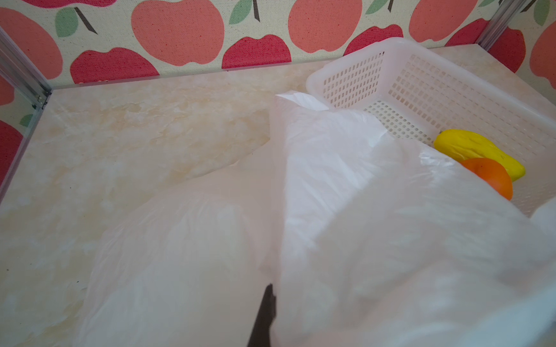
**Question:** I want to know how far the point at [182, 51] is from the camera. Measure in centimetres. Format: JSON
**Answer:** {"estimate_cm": 50.9}

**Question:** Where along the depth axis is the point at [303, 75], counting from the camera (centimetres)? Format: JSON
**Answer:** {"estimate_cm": 52.8}

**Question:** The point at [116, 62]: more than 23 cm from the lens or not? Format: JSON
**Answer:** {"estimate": true}

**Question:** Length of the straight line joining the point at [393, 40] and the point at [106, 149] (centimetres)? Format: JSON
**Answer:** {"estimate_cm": 58.7}

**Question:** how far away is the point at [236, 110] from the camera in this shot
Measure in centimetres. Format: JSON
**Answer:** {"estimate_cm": 45.7}

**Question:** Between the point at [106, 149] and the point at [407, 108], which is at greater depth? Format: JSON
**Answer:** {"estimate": "point at [407, 108]"}

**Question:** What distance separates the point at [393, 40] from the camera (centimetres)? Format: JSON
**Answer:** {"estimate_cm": 43.3}

